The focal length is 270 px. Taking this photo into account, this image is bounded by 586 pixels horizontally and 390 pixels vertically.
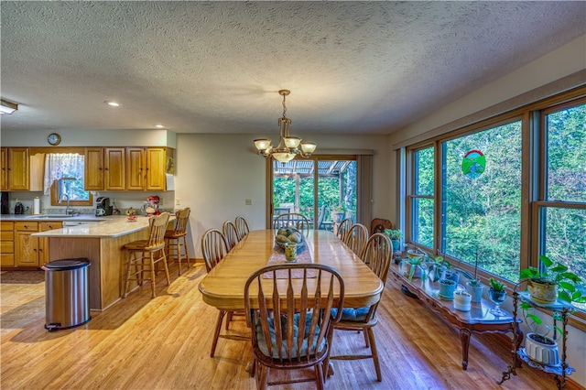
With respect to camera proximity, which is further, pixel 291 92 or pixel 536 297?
pixel 291 92

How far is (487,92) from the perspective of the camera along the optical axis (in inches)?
99.8

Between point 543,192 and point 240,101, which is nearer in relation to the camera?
point 543,192

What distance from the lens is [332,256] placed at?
234cm

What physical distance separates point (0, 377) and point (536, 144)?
14.3 feet

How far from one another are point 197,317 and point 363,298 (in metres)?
1.98

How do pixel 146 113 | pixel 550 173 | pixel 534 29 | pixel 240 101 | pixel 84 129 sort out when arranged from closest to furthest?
1. pixel 534 29
2. pixel 550 173
3. pixel 240 101
4. pixel 146 113
5. pixel 84 129

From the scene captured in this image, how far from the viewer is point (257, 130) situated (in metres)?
4.52

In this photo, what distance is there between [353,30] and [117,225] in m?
3.43

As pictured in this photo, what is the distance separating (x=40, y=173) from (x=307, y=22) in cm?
536

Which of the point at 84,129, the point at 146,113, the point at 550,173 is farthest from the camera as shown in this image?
the point at 84,129

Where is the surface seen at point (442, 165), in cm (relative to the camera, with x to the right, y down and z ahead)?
(191, -38, 346)

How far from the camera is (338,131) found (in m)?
4.60

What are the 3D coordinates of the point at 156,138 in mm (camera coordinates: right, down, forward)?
(-2251, -926, 4457)

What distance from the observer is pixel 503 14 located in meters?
1.50

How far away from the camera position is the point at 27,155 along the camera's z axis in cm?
454

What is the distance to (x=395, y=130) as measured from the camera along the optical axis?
4.54 metres

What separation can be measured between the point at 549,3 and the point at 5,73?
385 cm

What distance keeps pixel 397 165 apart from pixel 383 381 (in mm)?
3421

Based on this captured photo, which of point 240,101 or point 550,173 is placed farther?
point 240,101

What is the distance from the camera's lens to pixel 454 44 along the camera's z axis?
1.82m

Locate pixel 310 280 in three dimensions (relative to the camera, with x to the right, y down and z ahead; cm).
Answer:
(11, 54, 173)

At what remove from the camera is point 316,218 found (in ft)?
16.5
